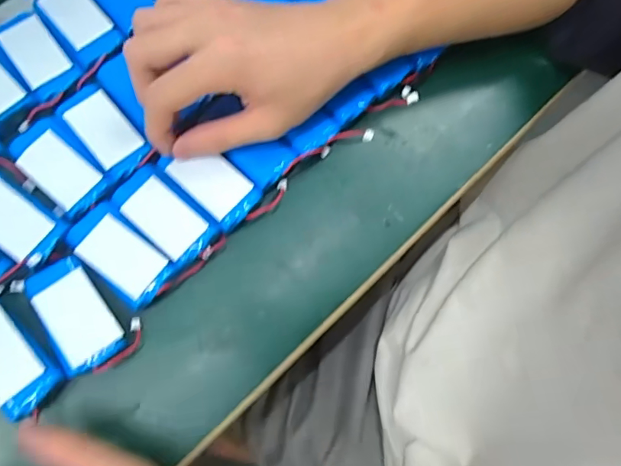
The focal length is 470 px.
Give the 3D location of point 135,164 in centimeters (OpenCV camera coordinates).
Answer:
(-11.5, -4.5, 30.9)

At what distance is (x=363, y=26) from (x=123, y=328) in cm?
23.5

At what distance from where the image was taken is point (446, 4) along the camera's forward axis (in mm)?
302

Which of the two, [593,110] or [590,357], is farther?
[593,110]

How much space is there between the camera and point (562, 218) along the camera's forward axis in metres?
0.322

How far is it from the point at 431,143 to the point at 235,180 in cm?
16.1

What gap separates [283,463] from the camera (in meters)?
0.478

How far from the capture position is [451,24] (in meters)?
0.316

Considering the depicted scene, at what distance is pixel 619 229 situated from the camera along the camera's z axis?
281 millimetres

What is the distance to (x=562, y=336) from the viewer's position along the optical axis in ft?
0.986

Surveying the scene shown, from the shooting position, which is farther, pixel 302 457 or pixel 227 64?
pixel 302 457

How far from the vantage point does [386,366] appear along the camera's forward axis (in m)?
0.435

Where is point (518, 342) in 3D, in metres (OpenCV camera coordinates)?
(0.144, 0.077, 0.335)

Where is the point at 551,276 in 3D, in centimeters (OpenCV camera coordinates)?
(16.1, 3.0, 32.3)

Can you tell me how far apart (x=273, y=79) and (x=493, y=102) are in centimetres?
18.7

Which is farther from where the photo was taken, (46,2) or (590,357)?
(46,2)

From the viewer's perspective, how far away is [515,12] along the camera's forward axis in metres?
0.329

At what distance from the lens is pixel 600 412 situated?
25.4 centimetres

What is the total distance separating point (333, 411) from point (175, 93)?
33.2 centimetres

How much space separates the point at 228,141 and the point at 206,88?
43 millimetres

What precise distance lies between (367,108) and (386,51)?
0.146 ft

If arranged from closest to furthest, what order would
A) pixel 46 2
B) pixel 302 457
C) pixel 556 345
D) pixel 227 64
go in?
pixel 227 64
pixel 556 345
pixel 46 2
pixel 302 457

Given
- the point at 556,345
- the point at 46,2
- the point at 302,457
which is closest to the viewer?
the point at 556,345
